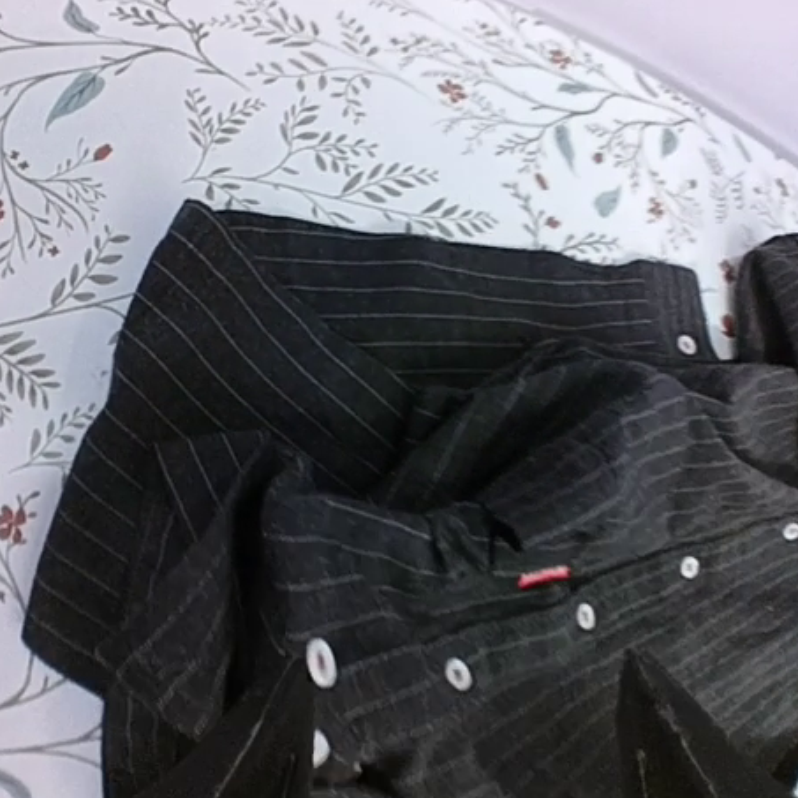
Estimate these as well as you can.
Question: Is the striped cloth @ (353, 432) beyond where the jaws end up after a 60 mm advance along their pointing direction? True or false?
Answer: True.

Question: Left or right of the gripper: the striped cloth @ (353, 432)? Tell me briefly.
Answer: Easy: left.

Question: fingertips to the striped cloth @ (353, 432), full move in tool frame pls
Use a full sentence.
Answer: Go 41 mm to the left, 23 mm down and 124 mm forward.

